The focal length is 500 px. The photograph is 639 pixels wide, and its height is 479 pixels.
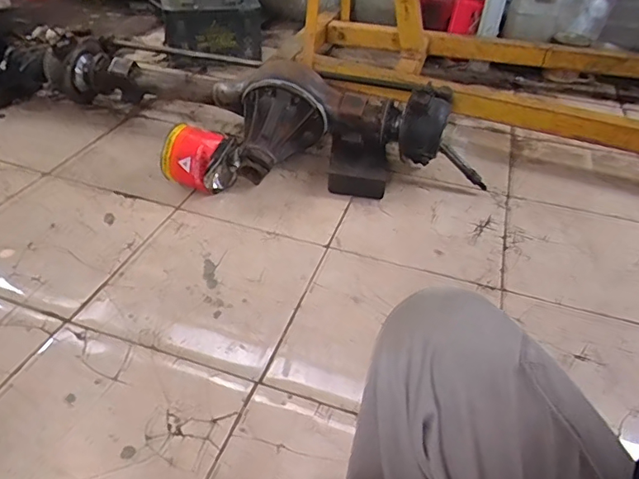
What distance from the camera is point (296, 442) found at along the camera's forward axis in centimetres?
80.8

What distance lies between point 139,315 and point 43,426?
0.265 m

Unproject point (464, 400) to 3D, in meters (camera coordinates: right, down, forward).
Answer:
(0.112, 0.124, 0.387)

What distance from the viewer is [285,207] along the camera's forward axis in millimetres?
1317

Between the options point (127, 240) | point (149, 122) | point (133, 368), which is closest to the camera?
point (133, 368)

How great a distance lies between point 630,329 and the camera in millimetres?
1010

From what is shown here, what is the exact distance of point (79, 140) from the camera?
1500 millimetres

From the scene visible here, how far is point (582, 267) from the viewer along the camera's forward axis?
1.152 m

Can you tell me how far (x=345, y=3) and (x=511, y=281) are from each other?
4.856 feet

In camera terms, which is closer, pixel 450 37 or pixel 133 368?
pixel 133 368

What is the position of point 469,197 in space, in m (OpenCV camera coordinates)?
(0.417, -0.116, 1.390)

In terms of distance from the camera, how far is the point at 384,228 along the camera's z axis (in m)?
1.259

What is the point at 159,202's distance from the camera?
51.24 inches

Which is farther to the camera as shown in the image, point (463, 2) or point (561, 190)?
point (463, 2)

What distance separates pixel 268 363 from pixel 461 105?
1.009m

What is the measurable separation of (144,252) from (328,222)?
0.448 m

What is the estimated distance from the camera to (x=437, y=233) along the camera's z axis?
1.263 metres

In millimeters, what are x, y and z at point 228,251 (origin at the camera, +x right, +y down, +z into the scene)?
(-213, 28, 1167)

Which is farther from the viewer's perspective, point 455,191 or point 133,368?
point 455,191

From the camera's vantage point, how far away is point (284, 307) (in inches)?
41.47

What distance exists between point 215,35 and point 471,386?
1.830 m

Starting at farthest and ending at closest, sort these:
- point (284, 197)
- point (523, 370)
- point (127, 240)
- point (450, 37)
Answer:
point (450, 37)
point (284, 197)
point (127, 240)
point (523, 370)

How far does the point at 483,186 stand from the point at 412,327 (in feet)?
3.510
